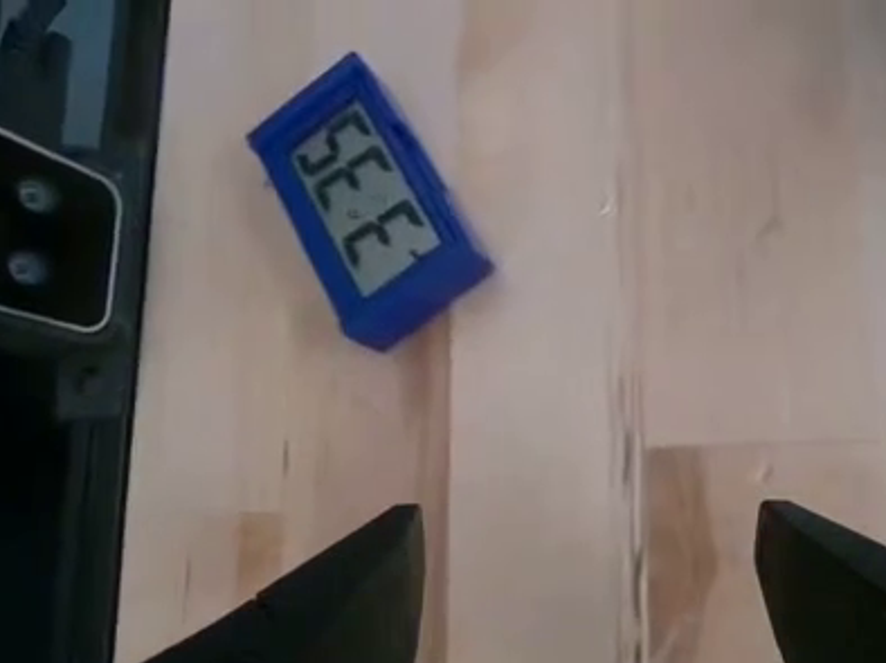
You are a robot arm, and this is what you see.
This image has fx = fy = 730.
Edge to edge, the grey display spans 0.02 m.
